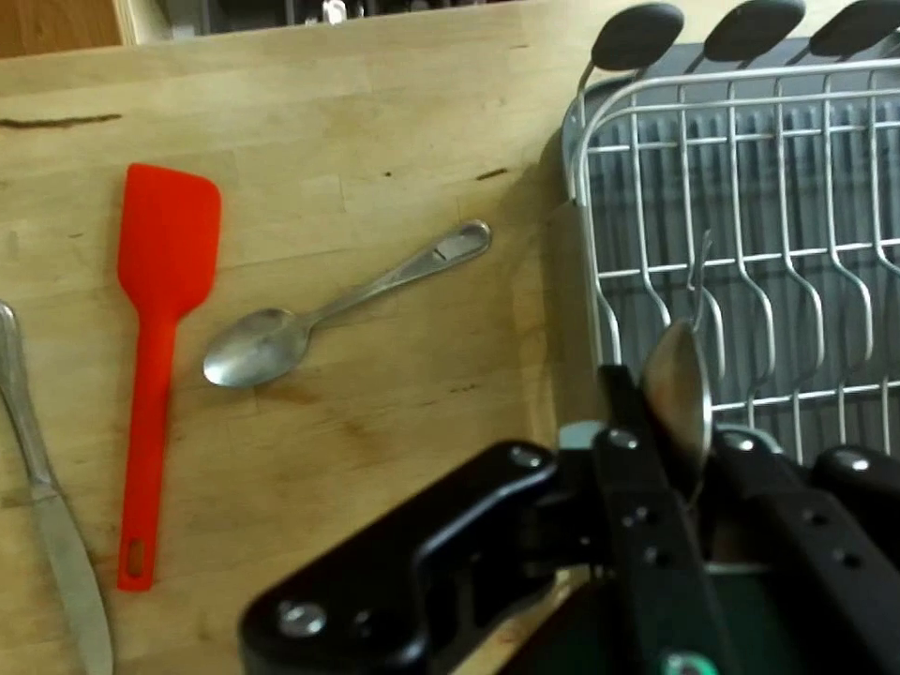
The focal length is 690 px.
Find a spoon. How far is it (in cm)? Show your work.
Pixel: (259, 350)
Endpoints: (203, 372), (488, 245)
Span in pixels = √((488 - 203)² + (372 - 245)²) = 312 px
Actual span ≈ 18.9 cm
Distance = focal length × actual span / span in pixels = 690 × 18.9 / 312 = 41.8 cm
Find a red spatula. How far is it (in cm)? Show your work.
Pixel: (172, 198)
Endpoints: (136, 591), (175, 171)
Span in pixels = √((175 - 136)² + (591 - 171)²) = 422 px
Actual span ≈ 26.1 cm
Distance = focal length × actual span / span in pixels = 690 × 26.1 / 422 = 42.7 cm
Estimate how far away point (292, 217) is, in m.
0.43
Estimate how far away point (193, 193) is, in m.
0.42
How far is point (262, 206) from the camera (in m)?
0.43
